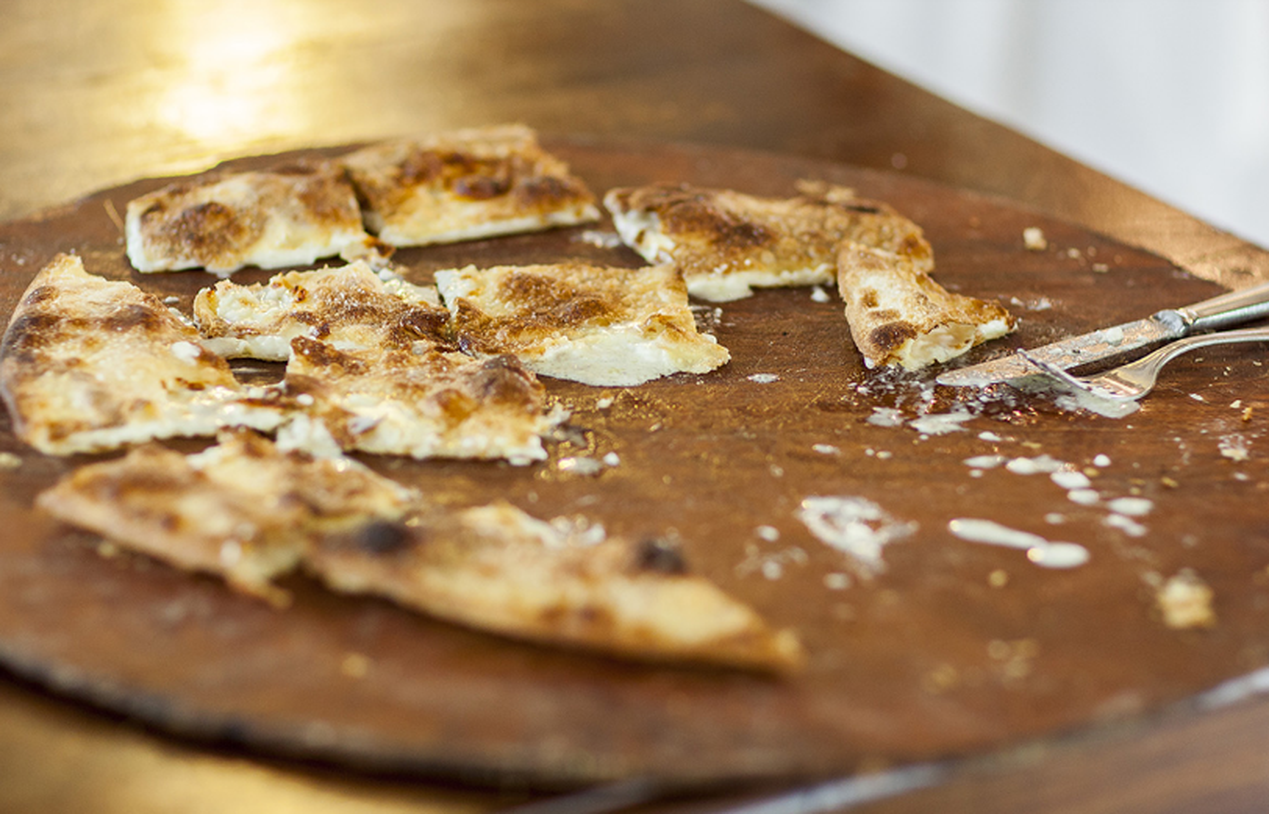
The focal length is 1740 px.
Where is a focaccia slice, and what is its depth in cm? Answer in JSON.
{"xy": [555, 588], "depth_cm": 50.2}
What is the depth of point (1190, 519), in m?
0.562
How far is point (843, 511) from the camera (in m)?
0.560
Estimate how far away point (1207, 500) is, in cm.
57.2
